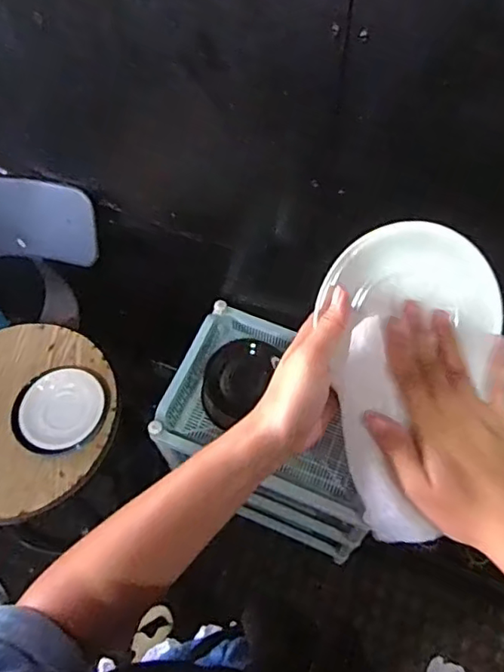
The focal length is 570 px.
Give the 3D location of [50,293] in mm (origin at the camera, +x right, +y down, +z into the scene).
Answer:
(-391, -86, 1134)

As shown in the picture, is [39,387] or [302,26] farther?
[39,387]

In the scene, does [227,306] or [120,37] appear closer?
[120,37]

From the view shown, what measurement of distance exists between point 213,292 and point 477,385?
75.8cm

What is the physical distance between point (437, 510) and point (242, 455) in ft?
0.42

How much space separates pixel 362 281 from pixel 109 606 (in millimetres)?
268

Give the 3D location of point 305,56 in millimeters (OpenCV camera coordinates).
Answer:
(55, -290, 570)

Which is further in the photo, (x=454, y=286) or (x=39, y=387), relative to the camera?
(x=39, y=387)

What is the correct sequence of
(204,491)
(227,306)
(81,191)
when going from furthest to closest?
(227,306), (81,191), (204,491)

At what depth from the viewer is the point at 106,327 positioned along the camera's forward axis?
3.852 feet

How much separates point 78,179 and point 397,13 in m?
0.61

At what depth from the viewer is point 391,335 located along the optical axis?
0.39 meters

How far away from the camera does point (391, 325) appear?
15.43 inches

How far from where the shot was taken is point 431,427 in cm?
37.7

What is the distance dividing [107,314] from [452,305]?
870mm

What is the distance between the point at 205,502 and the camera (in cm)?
38.2

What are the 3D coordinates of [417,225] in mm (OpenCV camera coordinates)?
(113, -76, 379)

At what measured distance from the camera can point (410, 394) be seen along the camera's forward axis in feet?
1.27

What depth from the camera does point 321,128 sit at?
25.13 inches

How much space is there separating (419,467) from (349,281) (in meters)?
0.13

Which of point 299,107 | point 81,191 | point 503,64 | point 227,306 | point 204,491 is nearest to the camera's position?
point 204,491

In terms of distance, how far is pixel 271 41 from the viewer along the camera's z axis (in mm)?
571

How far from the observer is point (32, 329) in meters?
1.10
